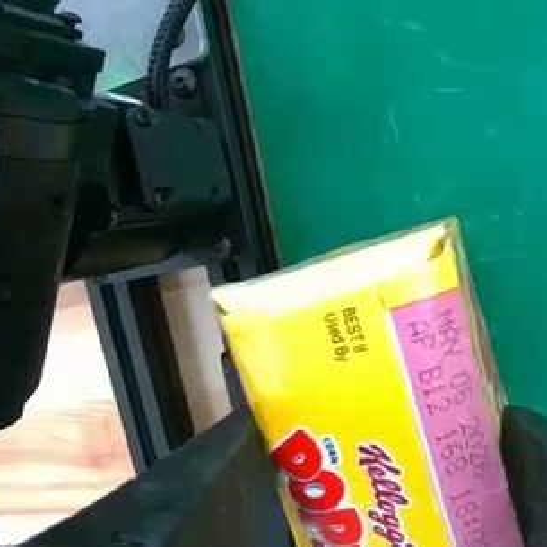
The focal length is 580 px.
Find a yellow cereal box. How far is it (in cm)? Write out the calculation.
Location: (355, 332)
Opposite edges: (279, 489), (498, 431)
Size in pixels = √((498 − 279)² + (489 − 431)²) = 227 px
Actual size ≈ 3.6 cm
Distance from the camera = focal length × actual size ÷ size in pixels = 580 × 3.6 ÷ 227 = 9.2 cm
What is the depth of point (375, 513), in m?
0.09
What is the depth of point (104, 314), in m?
0.22
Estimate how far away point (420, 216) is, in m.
0.20
